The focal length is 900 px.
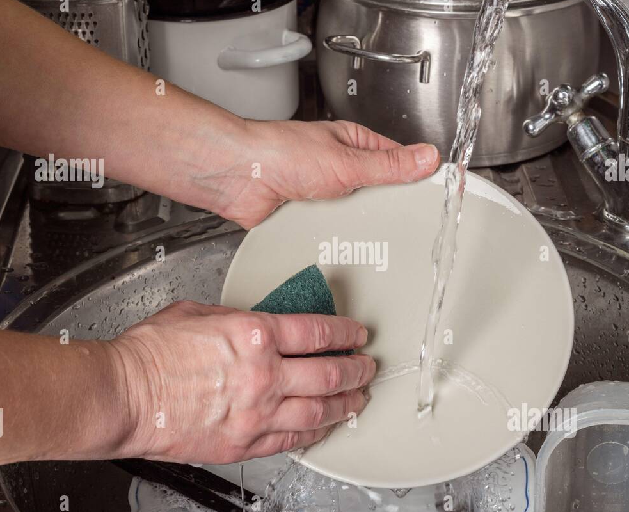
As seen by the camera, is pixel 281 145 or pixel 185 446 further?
pixel 281 145

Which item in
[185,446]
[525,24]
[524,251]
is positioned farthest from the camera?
[525,24]

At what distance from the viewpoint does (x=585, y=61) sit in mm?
1009

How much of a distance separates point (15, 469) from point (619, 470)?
0.49 m

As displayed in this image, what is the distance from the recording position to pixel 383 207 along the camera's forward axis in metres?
0.78

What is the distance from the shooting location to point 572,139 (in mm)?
928

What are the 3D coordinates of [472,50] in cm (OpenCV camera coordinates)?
(12, -16, 71)

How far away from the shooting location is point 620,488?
2.37ft

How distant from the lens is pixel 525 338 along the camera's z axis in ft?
2.30

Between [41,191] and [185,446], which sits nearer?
[185,446]

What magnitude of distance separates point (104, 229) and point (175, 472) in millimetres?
322

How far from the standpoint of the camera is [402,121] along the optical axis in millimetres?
993

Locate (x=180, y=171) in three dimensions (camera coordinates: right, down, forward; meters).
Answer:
(-0.12, -0.07, 0.80)

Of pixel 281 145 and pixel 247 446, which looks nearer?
pixel 247 446

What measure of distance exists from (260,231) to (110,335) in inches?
8.4

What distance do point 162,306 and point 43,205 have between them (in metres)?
0.20

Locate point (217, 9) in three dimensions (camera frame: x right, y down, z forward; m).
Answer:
(-0.11, -0.28, 1.03)

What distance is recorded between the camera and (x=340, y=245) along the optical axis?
2.59 ft

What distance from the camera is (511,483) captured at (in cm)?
75

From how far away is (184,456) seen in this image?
0.60 meters

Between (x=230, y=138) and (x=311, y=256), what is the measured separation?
0.41 ft

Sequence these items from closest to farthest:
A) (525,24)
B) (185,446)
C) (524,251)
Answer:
(185,446) < (524,251) < (525,24)

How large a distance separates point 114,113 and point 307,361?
0.97ft
